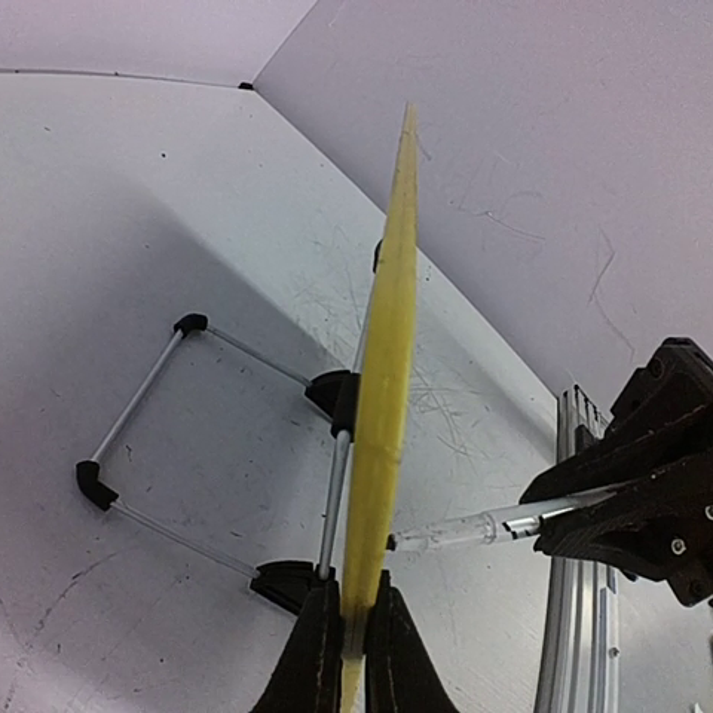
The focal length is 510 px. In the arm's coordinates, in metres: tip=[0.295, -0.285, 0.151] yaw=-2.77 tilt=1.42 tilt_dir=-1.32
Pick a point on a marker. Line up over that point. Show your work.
Marker: pixel (505, 523)
Where the gripper would land: (139, 696)
Gap right in the picture ≈ 0.043 m
Gap up in the picture ≈ 0.030 m
Picture right, in the arm's axes = (cos(yaw), sin(yaw)) = (cos(-2.77), sin(-2.77)) = (-0.932, -0.363)
Picture up, in the arm's axes = (-sin(yaw), cos(yaw)) = (0.363, -0.932)
Move = gap right * picture right + gap up * picture up = 0.043 * (-0.932, -0.363) + 0.030 * (0.363, -0.932) = (-0.029, -0.044) m
New position = tip + move = (0.295, -0.285) + (-0.029, -0.044) = (0.266, -0.329) m
Length of the move = sqrt((-0.029)^2 + (-0.044)^2) = 0.053 m
Already lined up (within 0.02 m)? 0.053 >= 0.02, so no
